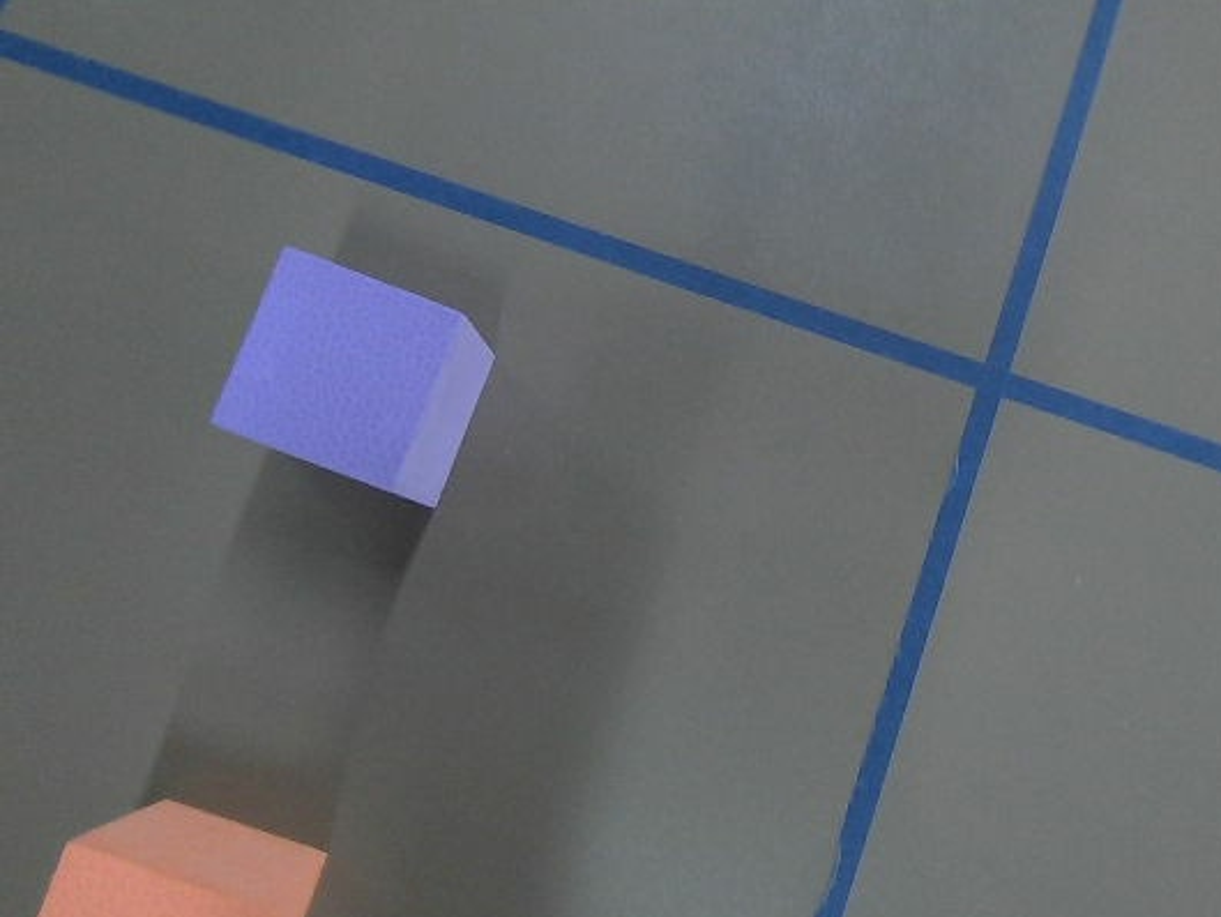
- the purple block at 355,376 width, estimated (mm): 77
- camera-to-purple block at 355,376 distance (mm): 335
